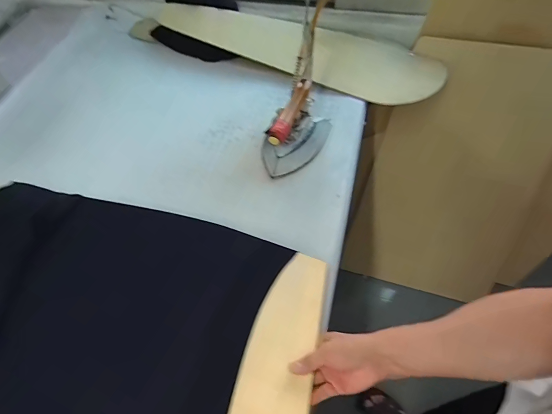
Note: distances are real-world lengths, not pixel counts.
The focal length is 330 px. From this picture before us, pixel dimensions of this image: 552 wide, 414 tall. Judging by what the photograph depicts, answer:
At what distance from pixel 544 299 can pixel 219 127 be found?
659 mm

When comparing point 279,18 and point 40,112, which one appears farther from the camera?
point 279,18

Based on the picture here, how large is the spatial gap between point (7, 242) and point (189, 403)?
461mm

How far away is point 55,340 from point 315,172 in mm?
520

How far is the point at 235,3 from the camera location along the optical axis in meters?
1.00

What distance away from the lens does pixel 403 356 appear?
0.41 meters

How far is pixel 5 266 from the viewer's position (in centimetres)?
57.8

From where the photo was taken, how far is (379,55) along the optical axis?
92.4 centimetres

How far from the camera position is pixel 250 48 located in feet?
2.92

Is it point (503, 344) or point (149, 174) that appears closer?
point (503, 344)

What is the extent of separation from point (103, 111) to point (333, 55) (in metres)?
0.67

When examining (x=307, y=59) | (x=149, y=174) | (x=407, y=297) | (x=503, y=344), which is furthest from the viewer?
(x=407, y=297)

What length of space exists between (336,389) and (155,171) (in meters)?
0.57

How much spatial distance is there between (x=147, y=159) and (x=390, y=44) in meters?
0.70

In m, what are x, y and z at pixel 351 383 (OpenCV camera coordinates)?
(0.102, 0.239, 0.445)

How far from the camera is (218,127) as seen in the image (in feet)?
2.53

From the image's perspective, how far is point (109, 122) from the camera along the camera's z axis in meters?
0.77

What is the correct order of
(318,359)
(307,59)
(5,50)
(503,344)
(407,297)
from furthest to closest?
1. (407,297)
2. (5,50)
3. (307,59)
4. (318,359)
5. (503,344)

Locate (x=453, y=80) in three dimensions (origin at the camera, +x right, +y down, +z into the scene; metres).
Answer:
(0.596, -0.427, 1.105)

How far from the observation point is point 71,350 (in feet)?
1.40

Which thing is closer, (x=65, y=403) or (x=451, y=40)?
(x=65, y=403)

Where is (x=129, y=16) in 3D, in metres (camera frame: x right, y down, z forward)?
(-0.469, -0.608, 1.051)

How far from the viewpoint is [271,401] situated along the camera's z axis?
17.74 inches
